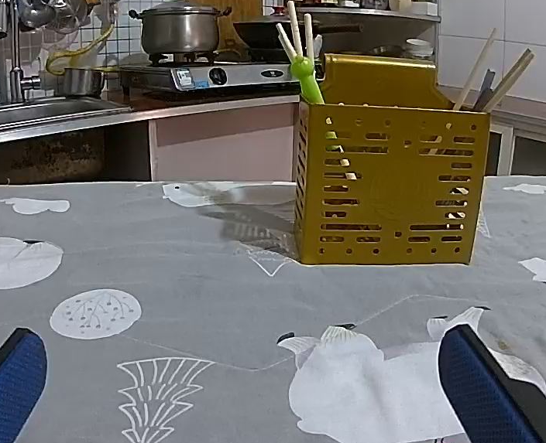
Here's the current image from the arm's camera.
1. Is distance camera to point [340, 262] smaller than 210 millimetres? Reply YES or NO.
NO
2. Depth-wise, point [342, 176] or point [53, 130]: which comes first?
Point [342, 176] is the nearer one.
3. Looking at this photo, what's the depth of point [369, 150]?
About 360 millimetres from the camera.
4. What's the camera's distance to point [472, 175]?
The depth is 370 millimetres.
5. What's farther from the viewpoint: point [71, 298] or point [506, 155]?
Point [506, 155] is deeper.
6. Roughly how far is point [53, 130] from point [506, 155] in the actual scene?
My estimate is 1289 millimetres.
